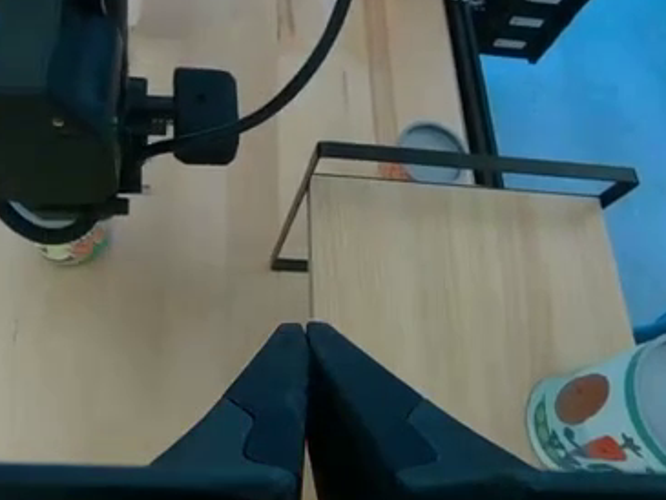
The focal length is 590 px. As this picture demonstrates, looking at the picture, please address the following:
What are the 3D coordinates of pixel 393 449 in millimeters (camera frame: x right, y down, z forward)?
(6, 21, 64)

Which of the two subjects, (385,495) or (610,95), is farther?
(610,95)

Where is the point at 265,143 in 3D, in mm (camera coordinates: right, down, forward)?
(-64, -100, 549)

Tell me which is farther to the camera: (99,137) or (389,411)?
(99,137)

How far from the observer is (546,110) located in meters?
1.820

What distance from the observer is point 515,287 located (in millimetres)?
376

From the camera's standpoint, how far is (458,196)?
393mm

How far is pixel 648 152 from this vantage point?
184.7 cm

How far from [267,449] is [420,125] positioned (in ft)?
1.620

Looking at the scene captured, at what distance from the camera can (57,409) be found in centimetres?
41.0

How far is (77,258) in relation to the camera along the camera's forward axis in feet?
1.495

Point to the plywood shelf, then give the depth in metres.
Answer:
[469,283], 0.369 metres

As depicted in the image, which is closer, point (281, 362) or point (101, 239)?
point (281, 362)

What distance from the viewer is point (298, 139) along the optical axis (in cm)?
55.8

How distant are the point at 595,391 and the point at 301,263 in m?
0.263

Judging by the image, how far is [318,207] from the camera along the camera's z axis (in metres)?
0.364

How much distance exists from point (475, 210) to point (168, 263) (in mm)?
243

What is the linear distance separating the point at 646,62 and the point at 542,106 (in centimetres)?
46.3
